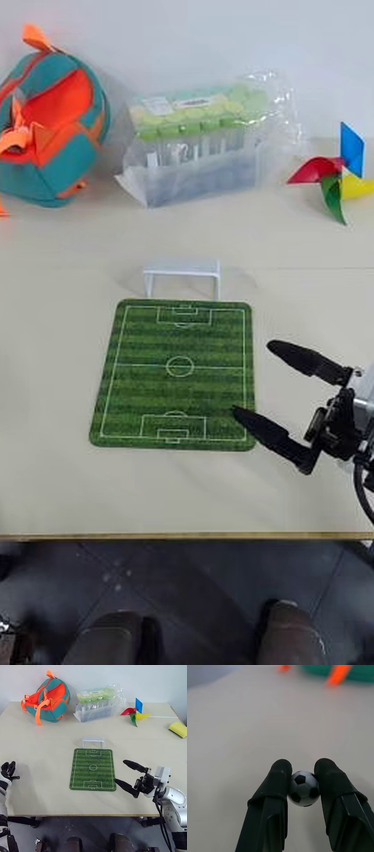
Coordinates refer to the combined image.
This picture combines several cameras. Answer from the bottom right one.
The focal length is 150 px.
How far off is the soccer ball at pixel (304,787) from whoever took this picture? That's 8.1 centimetres.
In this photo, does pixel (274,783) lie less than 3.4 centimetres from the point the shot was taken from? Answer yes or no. No.
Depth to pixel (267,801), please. 6.2 centimetres.
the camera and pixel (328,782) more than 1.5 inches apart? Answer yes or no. Yes.
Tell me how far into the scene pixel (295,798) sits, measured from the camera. The camera is 8.3 centimetres from pixel (295,798).
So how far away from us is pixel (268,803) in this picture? Pixel (268,803) sits about 6.1 centimetres away.
